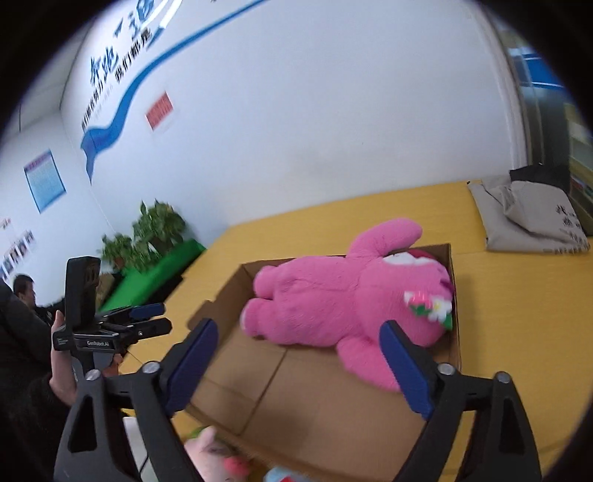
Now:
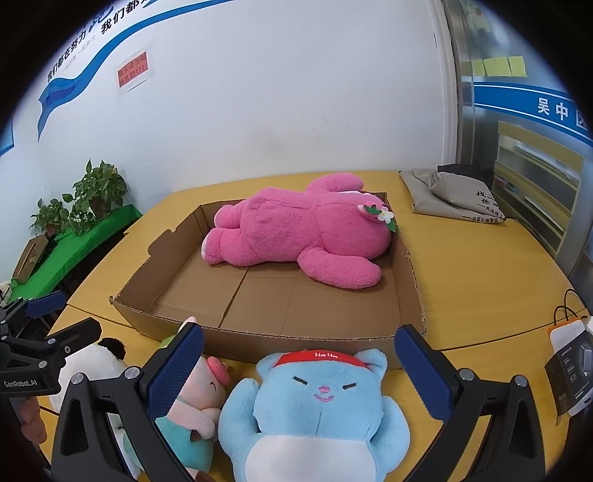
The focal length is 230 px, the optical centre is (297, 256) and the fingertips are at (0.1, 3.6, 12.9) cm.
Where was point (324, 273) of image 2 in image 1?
[363, 370]
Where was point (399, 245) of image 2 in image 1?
[457, 333]
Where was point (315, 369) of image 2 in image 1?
out of view
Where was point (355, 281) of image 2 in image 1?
[395, 385]
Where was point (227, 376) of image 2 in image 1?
[248, 471]
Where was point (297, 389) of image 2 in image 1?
out of view
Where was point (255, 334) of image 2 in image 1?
[274, 453]
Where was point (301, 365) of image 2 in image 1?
out of view
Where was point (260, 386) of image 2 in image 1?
out of view
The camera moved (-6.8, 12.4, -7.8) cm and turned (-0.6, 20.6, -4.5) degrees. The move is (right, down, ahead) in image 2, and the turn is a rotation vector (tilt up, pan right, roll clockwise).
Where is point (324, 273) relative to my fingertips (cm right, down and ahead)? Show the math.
Same point in image 1: (363, 370)
Lens distortion: too large to triangulate
Depth ≈ 35.7 cm
Right of the camera = (x - centre x) · depth / focal length = (324 - 297) · 35.7 / 230 = 4.2 cm
Down from the camera = (y - centre y) · depth / focal length = (273 - 256) · 35.7 / 230 = 2.6 cm
From the fingertips = (right, down, depth) - fingertips = (4.2, 2.6, 35.7) - (0.1, 3.6, 12.9) = (4.1, -1.0, 22.8) cm
Between the fingers? no
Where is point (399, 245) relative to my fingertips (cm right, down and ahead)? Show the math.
Same point in image 1: (457, 333)
Lens distortion: too large to triangulate
Depth ≈ 32.8 cm
Right of the camera ≈ 15.7 cm
Down from the camera ≈ -1.7 cm
From the fingertips = (right, down, depth) - fingertips = (15.7, -1.7, 32.8) - (0.1, 3.6, 12.9) = (15.6, -5.3, 19.9) cm
Between the fingers? no
